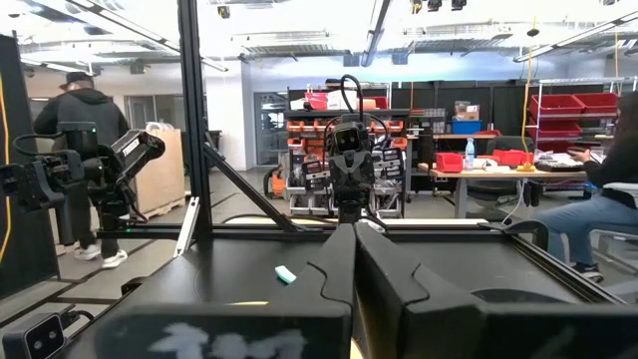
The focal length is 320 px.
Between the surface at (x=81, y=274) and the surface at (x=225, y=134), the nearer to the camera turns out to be the surface at (x=81, y=274).
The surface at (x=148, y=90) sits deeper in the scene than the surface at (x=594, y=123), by 1.7 m.
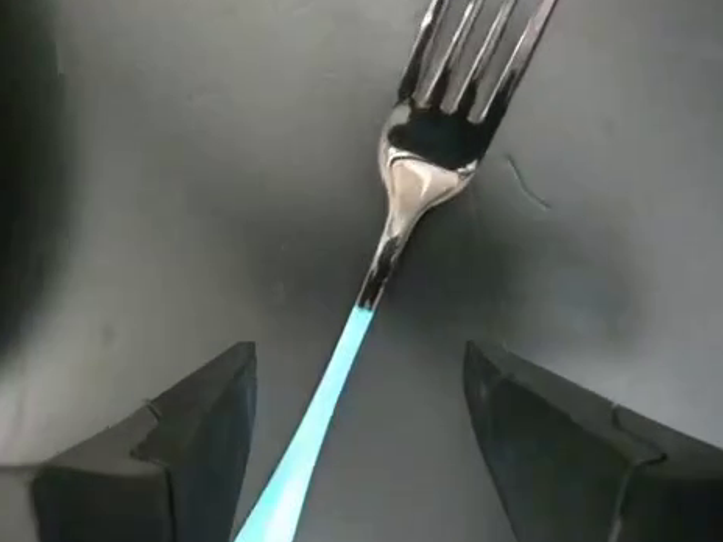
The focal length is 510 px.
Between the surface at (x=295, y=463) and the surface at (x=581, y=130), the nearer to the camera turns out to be the surface at (x=581, y=130).
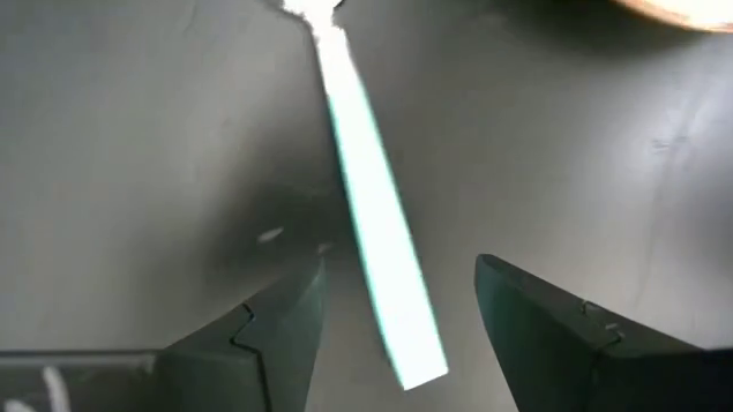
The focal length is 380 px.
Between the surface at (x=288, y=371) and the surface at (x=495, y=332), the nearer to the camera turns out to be the surface at (x=288, y=371).
